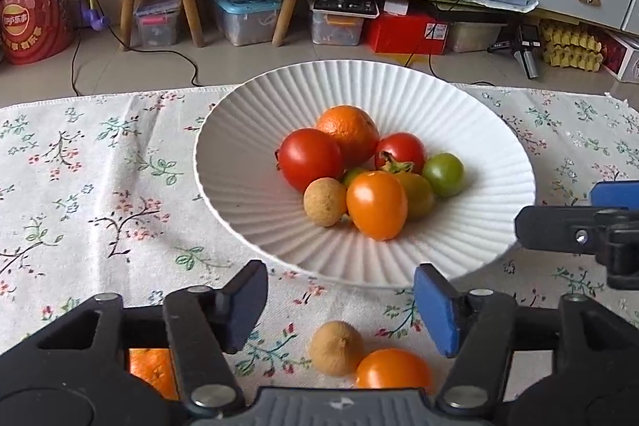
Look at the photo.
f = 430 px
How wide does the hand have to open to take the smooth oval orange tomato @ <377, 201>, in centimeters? 3.1
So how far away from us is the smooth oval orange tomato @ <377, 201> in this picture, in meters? 0.220
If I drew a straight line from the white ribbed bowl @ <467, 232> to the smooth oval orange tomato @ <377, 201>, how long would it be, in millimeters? 56
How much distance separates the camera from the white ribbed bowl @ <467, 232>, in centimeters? 23.2
